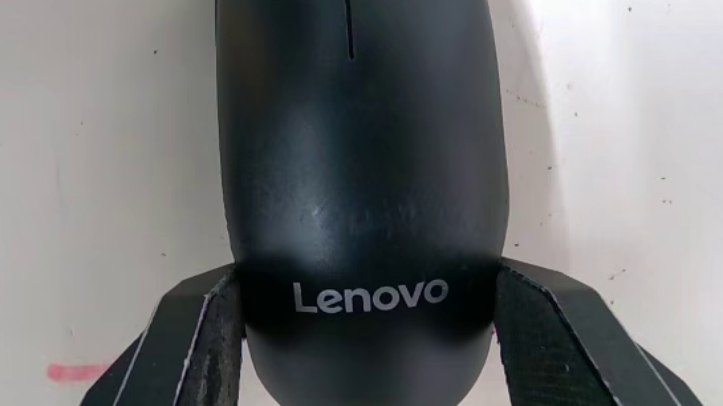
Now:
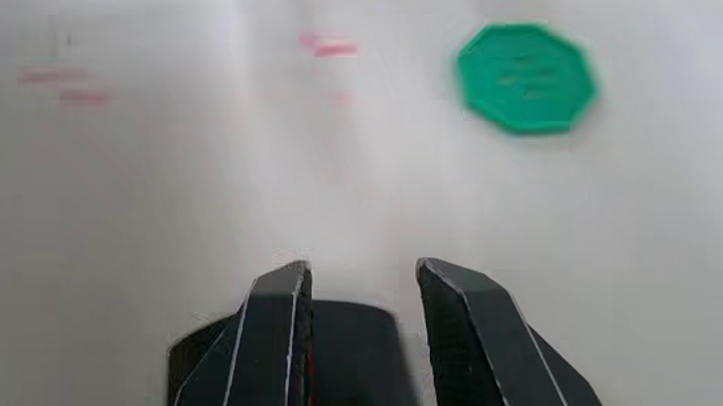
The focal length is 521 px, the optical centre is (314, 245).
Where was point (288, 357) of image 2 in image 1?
on the gripper
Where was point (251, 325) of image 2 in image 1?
on the gripper
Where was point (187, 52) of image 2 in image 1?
out of view
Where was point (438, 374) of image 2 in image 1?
on the gripper
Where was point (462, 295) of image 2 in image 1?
on the gripper
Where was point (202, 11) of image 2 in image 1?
out of view
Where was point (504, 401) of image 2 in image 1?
on the gripper
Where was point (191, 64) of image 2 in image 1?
out of view
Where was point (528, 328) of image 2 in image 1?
on the gripper
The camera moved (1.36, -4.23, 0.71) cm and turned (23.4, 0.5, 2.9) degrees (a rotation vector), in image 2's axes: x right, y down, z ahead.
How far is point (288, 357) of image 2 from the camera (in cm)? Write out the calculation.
Match in image 1: it moves with the camera, so can't triangulate
Depth by eye ~ 6.6 cm
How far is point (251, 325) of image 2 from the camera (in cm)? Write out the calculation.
Match in image 1: it moves with the camera, so can't triangulate
Depth by eye ~ 7.1 cm
